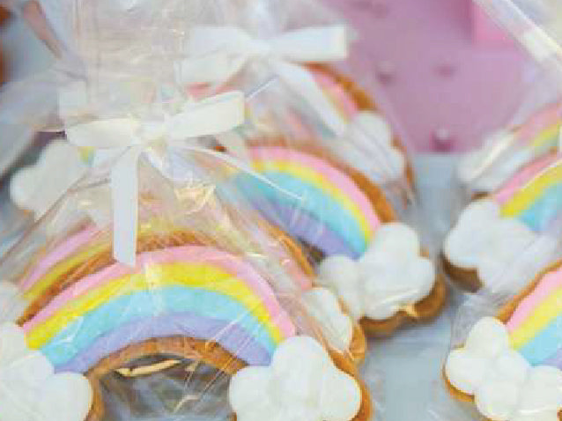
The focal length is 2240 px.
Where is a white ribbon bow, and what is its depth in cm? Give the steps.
Position in the image: (140, 144)
Edge pixels: (110, 188), (239, 91)
Size in the image = sqrt((239 - 110)^2 + (188 - 91)^2) = 161 px
True size ≈ 4.0 cm
Depth = focal length * true size / size in the image = 2240 * 4.0 / 161 = 55.7 cm
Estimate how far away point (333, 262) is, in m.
0.58
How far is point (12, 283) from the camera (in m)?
0.56
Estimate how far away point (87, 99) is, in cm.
56.0
